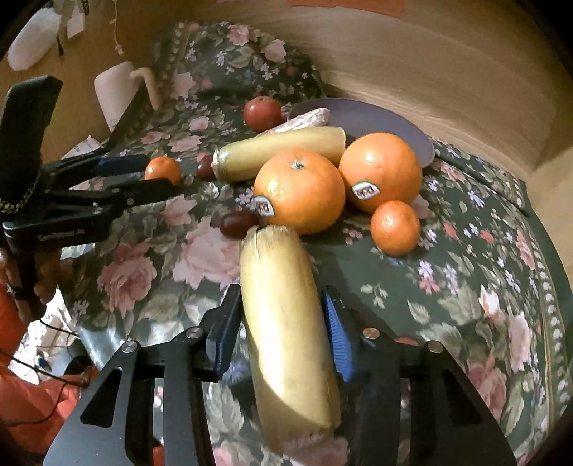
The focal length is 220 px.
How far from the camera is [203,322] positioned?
0.083 meters

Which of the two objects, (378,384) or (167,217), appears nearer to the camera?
(378,384)

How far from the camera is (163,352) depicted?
0.065 metres

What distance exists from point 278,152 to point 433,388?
17.5 centimetres

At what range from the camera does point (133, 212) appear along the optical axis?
16.1cm

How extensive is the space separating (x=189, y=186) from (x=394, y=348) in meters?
0.194

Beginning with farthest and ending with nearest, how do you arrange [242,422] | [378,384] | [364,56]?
[364,56] → [242,422] → [378,384]

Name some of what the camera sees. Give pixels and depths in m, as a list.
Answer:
- stickered orange (299, 189): 0.125 m

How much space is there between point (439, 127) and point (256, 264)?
1.279 feet

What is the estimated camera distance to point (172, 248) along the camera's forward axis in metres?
0.142

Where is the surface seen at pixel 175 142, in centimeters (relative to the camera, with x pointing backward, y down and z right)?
(-23.8, -12.0, -13.2)

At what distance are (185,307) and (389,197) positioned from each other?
149 mm

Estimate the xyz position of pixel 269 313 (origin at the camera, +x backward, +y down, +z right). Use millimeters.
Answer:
(-87, 31, -4)

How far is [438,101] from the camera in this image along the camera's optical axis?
24.4 cm

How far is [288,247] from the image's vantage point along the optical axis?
0.342ft

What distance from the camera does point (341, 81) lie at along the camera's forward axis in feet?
1.044

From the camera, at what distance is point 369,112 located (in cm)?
27.7

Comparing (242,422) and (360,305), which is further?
(360,305)
